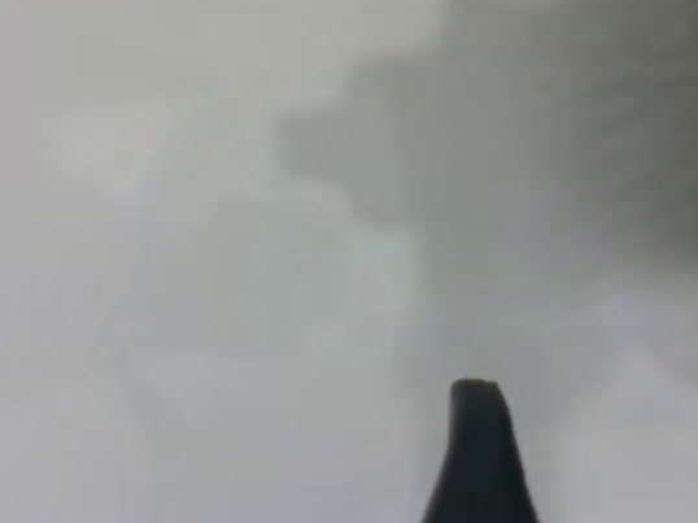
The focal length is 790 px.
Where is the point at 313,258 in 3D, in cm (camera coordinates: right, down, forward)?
(-1.3, -0.1, 29.9)

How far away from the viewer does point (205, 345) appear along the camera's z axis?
323 millimetres

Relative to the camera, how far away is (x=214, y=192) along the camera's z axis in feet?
0.964

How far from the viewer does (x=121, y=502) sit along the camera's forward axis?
14.31 inches

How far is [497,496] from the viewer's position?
3.62 inches

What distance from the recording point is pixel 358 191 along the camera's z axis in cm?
28.5

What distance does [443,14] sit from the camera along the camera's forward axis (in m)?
0.255

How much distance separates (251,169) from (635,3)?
0.139 metres

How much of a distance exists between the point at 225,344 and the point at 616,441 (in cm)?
15.9

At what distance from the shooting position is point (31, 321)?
0.330 metres

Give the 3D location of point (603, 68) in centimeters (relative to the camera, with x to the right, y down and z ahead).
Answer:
(8.2, -6.2, 25.5)

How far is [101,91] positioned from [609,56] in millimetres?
173

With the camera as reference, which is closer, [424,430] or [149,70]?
[149,70]

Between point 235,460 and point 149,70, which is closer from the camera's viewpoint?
point 149,70

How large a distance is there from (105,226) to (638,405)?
0.702 feet

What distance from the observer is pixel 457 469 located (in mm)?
99

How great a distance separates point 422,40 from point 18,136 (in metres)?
0.151

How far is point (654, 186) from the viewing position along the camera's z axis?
268 millimetres

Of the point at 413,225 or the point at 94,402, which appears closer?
the point at 413,225

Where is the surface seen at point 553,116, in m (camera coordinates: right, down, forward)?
(0.068, -0.049, 0.263)

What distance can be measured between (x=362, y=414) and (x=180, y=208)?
4.33 inches
